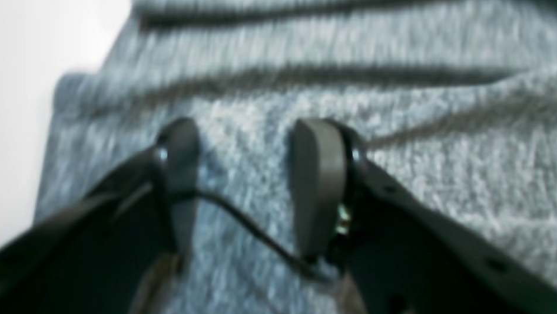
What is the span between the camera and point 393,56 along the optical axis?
124 millimetres

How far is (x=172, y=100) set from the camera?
11.8 centimetres

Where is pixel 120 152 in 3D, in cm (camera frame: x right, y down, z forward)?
(-5.9, -0.2, 11.4)

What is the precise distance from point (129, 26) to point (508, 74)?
14.8 centimetres

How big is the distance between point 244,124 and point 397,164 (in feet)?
0.178

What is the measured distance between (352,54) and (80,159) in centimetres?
11.0

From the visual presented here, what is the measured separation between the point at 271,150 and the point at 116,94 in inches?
2.45

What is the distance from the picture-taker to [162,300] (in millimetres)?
100

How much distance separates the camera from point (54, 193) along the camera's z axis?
11.3 centimetres

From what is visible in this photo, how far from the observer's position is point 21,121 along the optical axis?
0.125 m

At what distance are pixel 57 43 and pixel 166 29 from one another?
5.0 cm

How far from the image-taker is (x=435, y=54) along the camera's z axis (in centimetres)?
12.5

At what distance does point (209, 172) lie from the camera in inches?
4.35

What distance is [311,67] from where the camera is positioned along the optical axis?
124 millimetres

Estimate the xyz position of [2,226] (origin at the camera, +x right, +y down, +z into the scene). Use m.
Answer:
(-0.108, 0.027, 0.114)

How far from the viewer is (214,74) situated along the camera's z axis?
0.389ft

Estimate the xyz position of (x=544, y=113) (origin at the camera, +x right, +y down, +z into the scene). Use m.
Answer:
(0.089, -0.015, 0.115)

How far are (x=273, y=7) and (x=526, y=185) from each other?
10.9 cm
